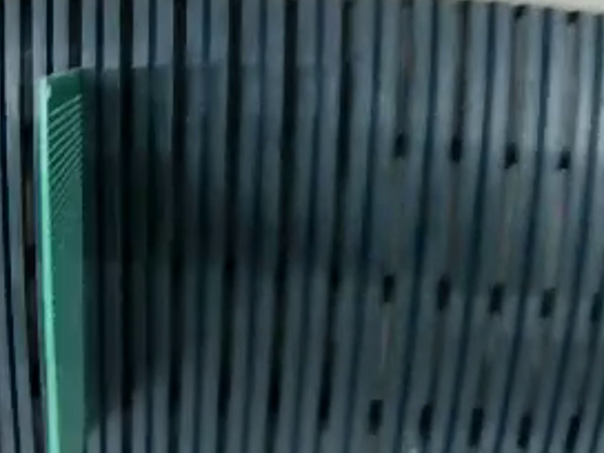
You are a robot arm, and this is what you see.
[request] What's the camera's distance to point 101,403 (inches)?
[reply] 9.9 in
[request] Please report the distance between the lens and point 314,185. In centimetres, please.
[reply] 23.2 cm
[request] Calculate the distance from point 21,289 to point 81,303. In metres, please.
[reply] 0.022 m
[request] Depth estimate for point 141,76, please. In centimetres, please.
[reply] 22.7 cm
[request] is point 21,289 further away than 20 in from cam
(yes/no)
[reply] no
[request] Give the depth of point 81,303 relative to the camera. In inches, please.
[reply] 9.3 in
